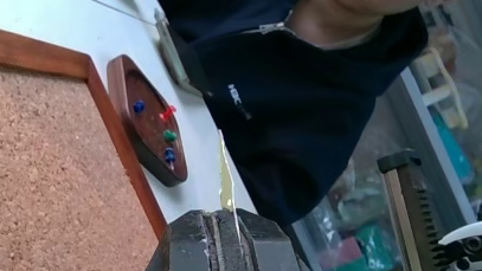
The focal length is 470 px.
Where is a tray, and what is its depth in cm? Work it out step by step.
Position in the image: (148, 120)
Edge pixels: (121, 56), (179, 184)
Apparent span = √((179 − 121)² + (184 − 56)²) = 141 px
Actual span ≈ 10.9 cm
Distance = focal length × actual span ÷ apparent span = 470 × 10.9 ÷ 141 = 36.3 cm
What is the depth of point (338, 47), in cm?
69.2
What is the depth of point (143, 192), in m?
0.290
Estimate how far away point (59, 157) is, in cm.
21.8
